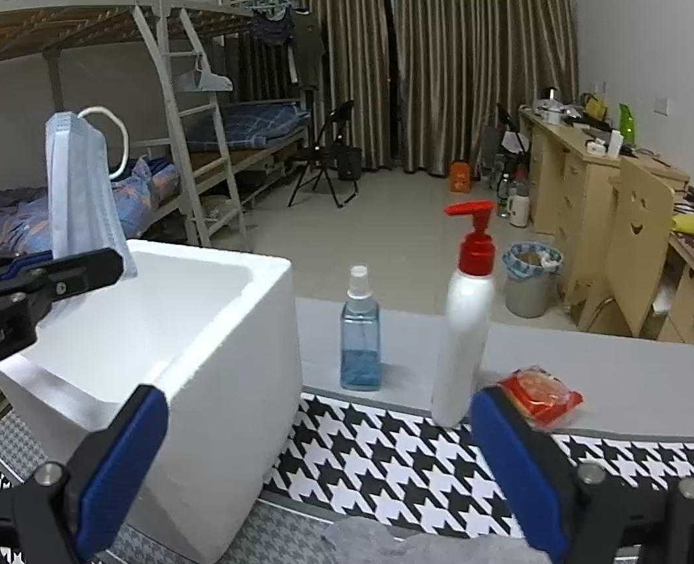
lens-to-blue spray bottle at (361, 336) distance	14.3 inches
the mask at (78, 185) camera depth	6.4 inches
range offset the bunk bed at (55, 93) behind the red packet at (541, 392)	58.9 inches
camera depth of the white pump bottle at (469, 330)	11.4 inches
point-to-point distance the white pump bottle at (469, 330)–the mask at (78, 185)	10.6 inches
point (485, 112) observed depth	128.1 inches
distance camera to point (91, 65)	81.3 inches
